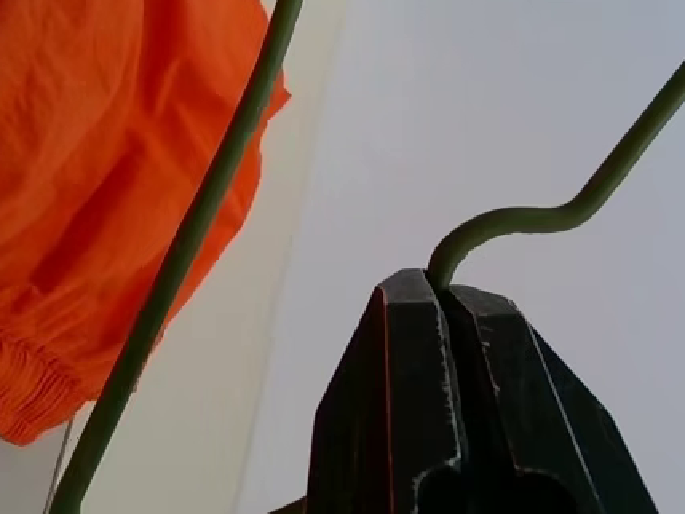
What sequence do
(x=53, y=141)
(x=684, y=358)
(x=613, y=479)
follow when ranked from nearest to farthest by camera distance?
(x=613, y=479) → (x=53, y=141) → (x=684, y=358)

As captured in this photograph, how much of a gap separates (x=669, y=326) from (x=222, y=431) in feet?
1.373

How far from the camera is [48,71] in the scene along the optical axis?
210 mm

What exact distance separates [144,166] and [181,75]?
0.047 meters

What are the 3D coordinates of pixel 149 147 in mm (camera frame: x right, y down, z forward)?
(-84, -48, 284)

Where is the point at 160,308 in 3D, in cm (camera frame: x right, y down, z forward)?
(-3.9, 1.1, 13.9)

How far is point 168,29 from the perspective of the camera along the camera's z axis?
0.281 metres

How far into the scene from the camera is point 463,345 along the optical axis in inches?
2.91

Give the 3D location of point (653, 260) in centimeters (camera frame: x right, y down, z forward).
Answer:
(30.1, 0.4, 58.6)

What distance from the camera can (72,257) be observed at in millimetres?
246

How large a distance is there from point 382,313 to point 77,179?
0.668ft

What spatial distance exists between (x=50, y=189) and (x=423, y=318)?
0.190m

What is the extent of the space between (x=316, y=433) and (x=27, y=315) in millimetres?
191

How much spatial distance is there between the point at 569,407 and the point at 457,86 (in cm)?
67.6

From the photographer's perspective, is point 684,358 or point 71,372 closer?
point 71,372

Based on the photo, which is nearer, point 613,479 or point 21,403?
point 613,479

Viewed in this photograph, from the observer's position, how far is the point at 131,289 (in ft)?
0.927

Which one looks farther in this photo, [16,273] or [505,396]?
[16,273]

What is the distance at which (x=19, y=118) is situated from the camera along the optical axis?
20.3 cm

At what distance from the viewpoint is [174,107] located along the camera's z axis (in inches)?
11.61

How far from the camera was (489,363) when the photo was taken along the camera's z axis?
68 mm

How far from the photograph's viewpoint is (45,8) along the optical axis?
0.668 feet

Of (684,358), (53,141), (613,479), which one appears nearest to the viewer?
(613,479)
